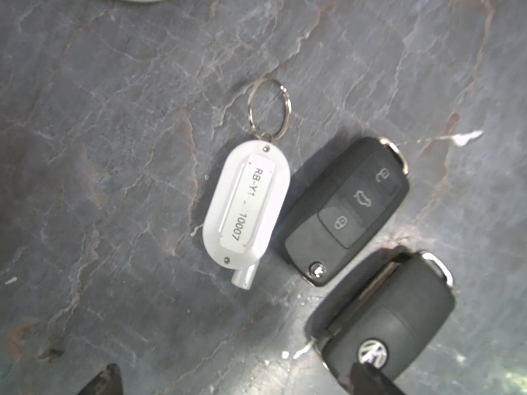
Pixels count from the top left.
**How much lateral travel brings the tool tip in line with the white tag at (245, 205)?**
Right 4 millimetres.

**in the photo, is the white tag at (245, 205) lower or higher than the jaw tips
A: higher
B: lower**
A

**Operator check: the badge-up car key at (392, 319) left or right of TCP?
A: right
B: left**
A

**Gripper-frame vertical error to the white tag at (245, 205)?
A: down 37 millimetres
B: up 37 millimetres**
B

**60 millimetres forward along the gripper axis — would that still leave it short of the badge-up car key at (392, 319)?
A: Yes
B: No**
B

